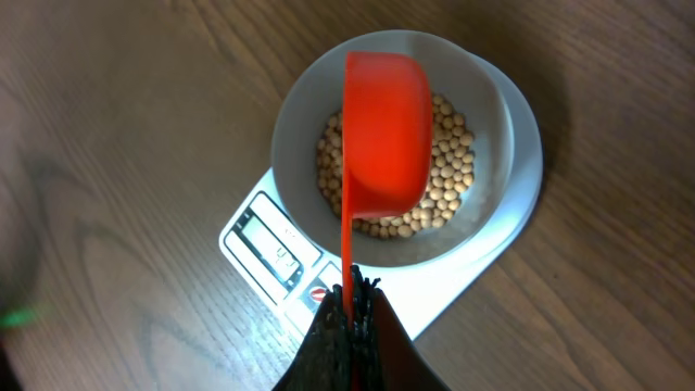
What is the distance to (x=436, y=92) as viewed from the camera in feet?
0.663

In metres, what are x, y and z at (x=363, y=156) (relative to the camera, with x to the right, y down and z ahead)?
(0.005, -0.010, 0.096)

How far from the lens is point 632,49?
0.220 m

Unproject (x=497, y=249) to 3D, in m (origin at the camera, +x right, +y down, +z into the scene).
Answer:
(0.092, 0.033, 0.210)

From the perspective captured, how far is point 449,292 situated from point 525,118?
0.366 feet

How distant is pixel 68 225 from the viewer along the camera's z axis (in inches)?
13.35

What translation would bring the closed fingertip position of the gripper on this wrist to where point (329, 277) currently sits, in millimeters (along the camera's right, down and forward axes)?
(-10, 22, 146)

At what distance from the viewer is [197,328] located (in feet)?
0.952

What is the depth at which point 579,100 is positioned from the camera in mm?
226

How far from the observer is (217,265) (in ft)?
0.950

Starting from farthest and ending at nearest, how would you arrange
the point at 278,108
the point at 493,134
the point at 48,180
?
the point at 48,180
the point at 278,108
the point at 493,134

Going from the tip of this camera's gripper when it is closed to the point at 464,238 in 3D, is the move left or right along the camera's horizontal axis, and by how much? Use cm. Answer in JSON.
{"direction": "right", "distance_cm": 5.5}

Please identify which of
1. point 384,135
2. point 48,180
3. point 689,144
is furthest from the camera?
point 48,180

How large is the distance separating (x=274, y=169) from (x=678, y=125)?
0.241 m

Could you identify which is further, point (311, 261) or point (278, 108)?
point (278, 108)

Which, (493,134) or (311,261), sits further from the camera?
(311,261)

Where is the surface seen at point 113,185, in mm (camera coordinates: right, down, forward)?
(-216, -8, 327)

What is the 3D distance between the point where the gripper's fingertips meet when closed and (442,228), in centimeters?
11.6

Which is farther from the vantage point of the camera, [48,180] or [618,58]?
[48,180]

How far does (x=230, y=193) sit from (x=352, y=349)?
0.798ft

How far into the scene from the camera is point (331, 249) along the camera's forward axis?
0.179 m

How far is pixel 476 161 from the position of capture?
0.643 feet

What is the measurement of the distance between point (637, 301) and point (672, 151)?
9.2 cm

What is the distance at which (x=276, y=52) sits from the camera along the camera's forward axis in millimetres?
290

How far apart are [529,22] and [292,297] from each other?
0.251 meters

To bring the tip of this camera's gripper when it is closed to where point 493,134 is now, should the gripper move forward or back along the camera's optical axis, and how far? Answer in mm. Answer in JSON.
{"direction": "forward", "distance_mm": 78}

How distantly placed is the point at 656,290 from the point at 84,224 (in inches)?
17.81
